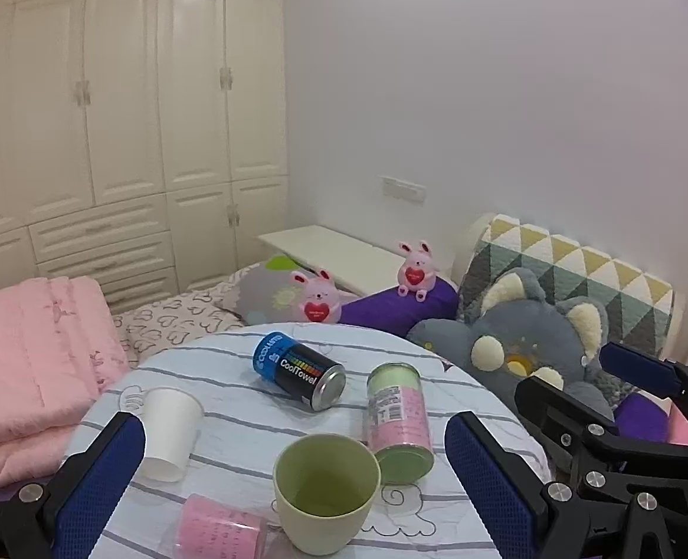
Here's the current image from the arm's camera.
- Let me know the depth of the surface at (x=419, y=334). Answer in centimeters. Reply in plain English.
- The surface at (x=419, y=334) is at a depth of 96.2 centimeters.
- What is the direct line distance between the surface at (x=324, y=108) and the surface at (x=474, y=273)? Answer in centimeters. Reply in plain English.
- The segment joining the surface at (x=324, y=108) and the surface at (x=474, y=273) has a length of 124.8 centimeters.
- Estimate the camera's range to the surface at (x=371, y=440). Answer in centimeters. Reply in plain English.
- The estimated depth of the surface at (x=371, y=440) from the camera is 33.6 centimeters.
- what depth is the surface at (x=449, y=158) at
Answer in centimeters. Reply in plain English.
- The estimated depth of the surface at (x=449, y=158) from the camera is 132.0 centimeters.
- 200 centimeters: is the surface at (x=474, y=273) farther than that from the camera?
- no
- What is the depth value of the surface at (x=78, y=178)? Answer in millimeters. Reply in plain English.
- The range from the camera to the surface at (x=78, y=178) is 1434 millimeters.
